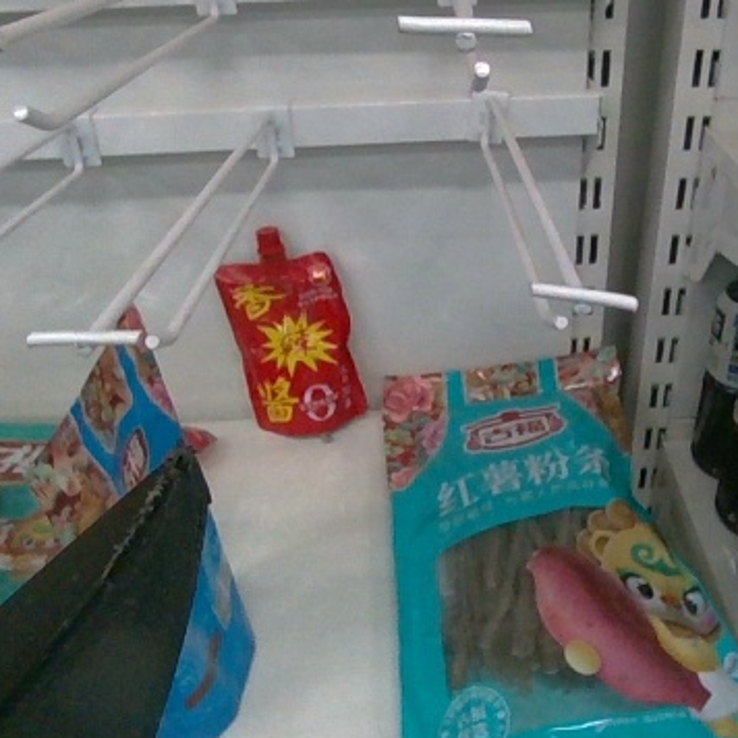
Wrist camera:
Expressed in the hand's own frame, the displacement to the teal snack bag at (x=566, y=649) is 5.0 cm to the right, 32.9 cm down and 22.4 cm forward.
